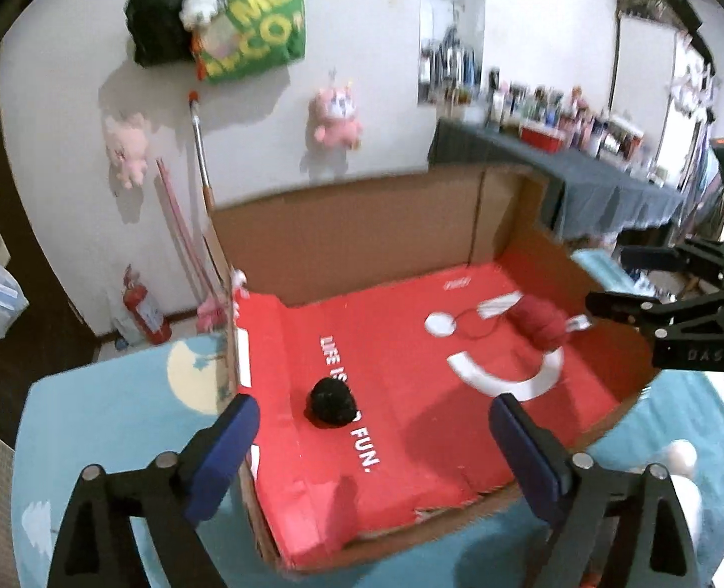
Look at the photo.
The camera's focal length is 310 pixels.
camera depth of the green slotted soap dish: not in view
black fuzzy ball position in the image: (330, 403)
